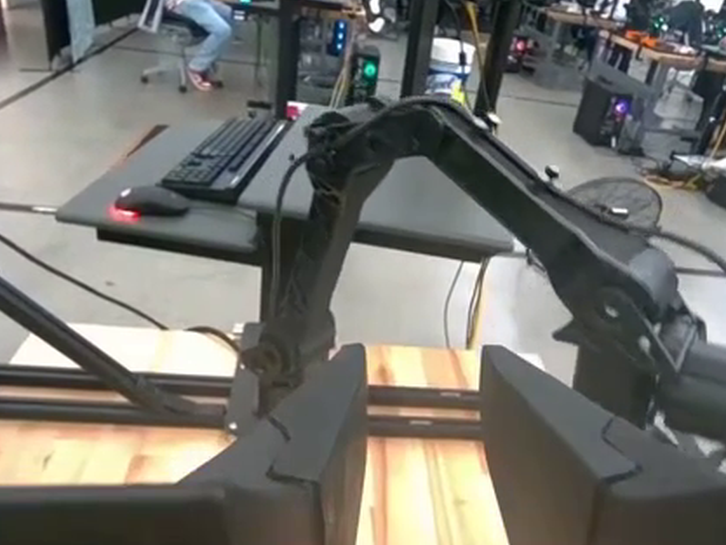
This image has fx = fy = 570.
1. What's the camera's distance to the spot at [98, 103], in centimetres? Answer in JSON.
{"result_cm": 421.8}
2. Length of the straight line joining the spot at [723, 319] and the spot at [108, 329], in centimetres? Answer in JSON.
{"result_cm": 289.6}
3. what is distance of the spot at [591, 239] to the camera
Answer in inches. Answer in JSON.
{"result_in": 15.0}
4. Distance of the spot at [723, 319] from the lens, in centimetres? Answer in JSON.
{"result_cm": 274.4}
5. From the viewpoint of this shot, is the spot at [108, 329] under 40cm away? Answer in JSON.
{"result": false}
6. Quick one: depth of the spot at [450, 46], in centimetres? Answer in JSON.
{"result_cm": 118.0}
